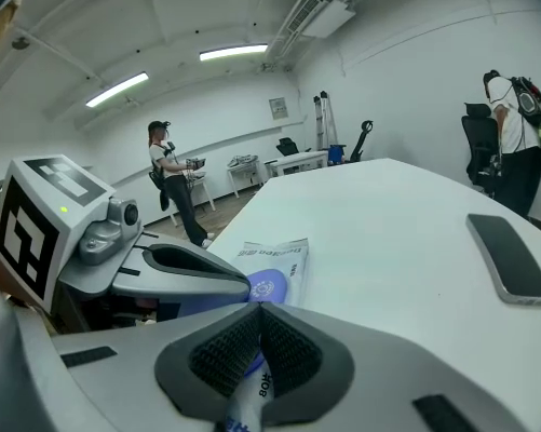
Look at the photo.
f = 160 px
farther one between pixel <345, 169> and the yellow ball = can't see any yellow ball
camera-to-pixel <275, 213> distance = 0.39 metres
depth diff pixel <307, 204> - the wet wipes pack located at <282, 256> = 0.20 metres
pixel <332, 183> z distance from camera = 0.51 metres
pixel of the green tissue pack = not in the image
